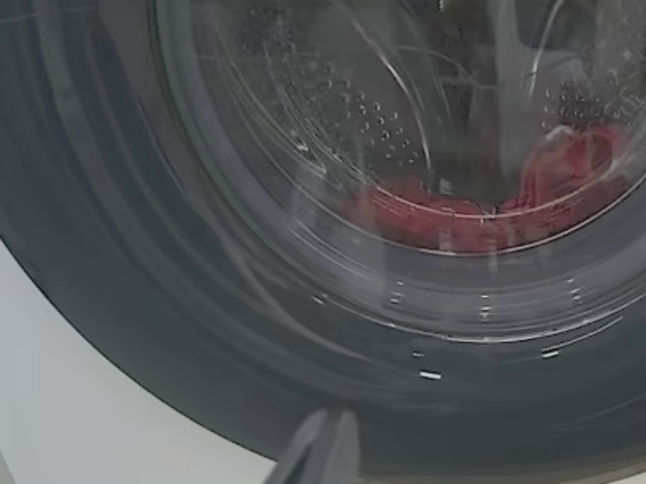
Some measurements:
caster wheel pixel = Not found
white washing machine (x, y) = 3,418
the surface at 540,342 depth (from camera) = 415 mm
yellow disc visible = No
